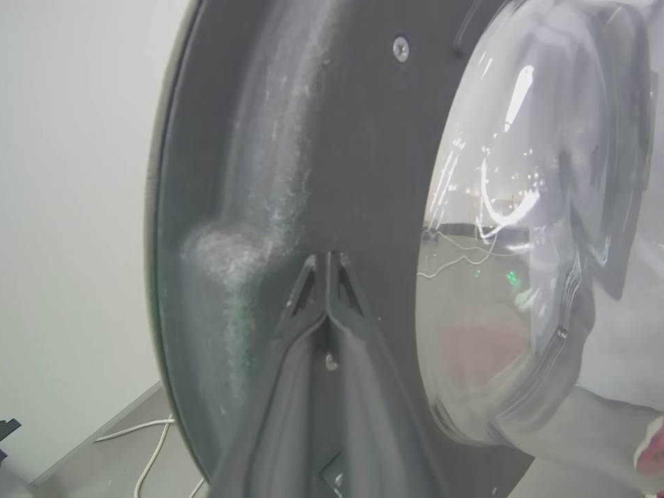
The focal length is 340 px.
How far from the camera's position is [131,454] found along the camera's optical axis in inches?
31.98

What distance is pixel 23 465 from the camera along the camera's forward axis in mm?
683

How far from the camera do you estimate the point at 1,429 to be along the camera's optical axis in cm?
63.6

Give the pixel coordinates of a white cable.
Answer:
[157, 451]

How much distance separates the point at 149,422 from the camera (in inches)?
35.05

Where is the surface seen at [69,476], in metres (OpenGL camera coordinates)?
(-0.614, -0.533, -0.782)

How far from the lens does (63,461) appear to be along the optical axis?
0.804 meters

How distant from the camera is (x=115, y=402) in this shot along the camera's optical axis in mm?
761

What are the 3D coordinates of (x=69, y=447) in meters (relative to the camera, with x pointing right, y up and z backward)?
(-0.574, -0.434, -0.736)

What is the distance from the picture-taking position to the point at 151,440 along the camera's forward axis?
83.3 cm

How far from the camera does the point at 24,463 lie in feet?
2.244
